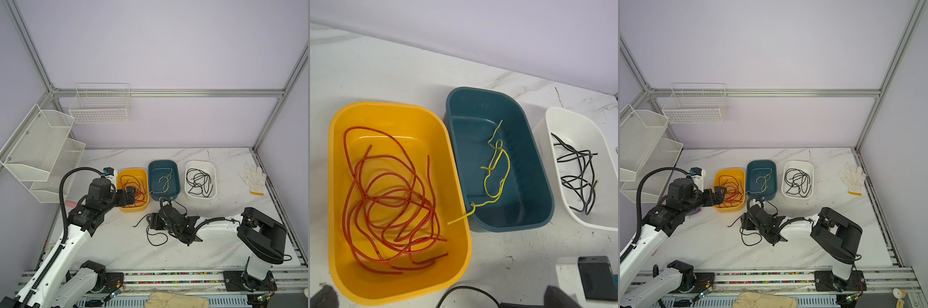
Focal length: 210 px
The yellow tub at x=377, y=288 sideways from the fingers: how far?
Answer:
Left: 7.5 centimetres.
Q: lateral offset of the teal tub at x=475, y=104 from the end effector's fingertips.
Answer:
Right: 7.1 centimetres.
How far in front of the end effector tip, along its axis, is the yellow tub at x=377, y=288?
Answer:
~10.3 centimetres.
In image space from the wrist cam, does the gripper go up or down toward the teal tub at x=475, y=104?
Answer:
Up.
